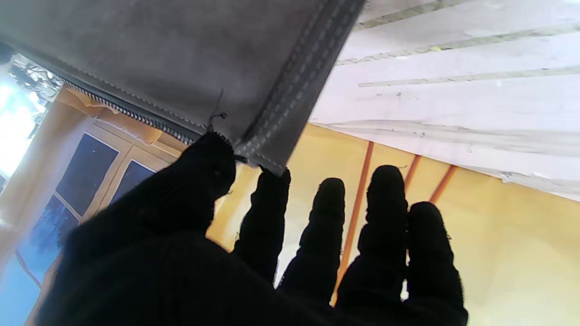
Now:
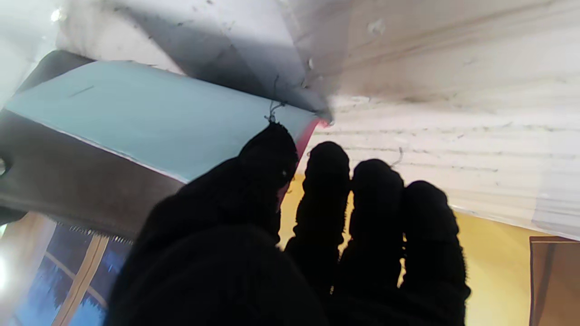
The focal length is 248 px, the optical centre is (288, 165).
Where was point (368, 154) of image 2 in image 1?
[486, 48]
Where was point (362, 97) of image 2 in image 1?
out of view
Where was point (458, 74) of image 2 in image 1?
out of view
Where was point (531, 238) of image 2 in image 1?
out of view
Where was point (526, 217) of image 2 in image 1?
out of view
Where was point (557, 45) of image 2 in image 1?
out of view
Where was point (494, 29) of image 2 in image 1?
out of view
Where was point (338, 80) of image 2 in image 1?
out of view
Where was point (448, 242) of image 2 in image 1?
on the gripper
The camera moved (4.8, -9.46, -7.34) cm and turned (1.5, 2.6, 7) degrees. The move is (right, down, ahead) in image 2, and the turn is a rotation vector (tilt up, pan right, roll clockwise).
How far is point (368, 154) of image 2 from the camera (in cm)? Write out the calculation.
Same point in image 1: (486, 48)
Lens distortion: small
Without the rotation = (486, 48) rotated by (-1.5, -2.6, -7) degrees = (451, 38)
Shift in y = 38 - 154 = -116 px
Pixels from centre = 38 - 165 = -127 px
Depth = (focal length * move down - pixels from centre * move ahead) / shift = (248 * (-9.46) - (-127) * (-7.34)) / (-116) = (-2346.08 - 932.18) / (-116) = -3278.26 / (-116) = 28.3 cm
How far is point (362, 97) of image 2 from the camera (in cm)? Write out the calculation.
Same point in image 1: out of view, so can't triangulate
Estimated depth ~ 16.7 cm
